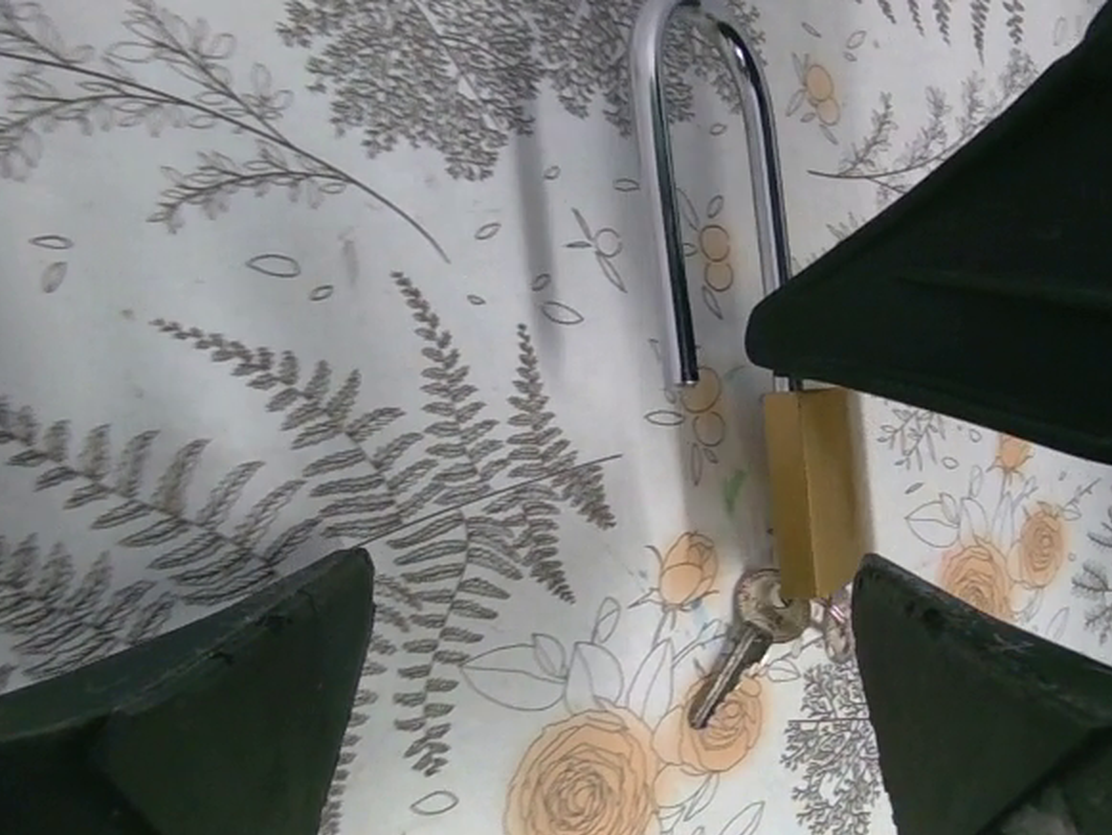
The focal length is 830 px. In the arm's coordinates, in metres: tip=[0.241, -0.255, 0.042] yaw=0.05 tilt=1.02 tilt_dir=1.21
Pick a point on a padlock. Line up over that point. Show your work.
Padlock: at (818, 521)
Going straight down, the gripper lands at: (522, 559)
Offset right in the image ≈ 0.057 m
Offset up in the image ≈ 0.008 m
Image right, in the arm's axes = (cos(yaw), sin(yaw)) = (cos(0.05), sin(0.05)) = (0.999, 0.050)
Image up, in the arm's axes = (-sin(yaw), cos(yaw)) = (-0.050, 0.999)
Move = offset right × image right + offset up × image up = 0.057 × (0.999, 0.050) + 0.008 × (-0.050, 0.999) = (0.057, 0.011) m
New position = tip + move = (0.241, -0.255) + (0.057, 0.011) = (0.298, -0.244) m
Length of the move = √(0.057² + 0.011²) = 0.058 m
Lined up to begin with (within 0.02 m)? 0.058 ≥ 0.02, so no
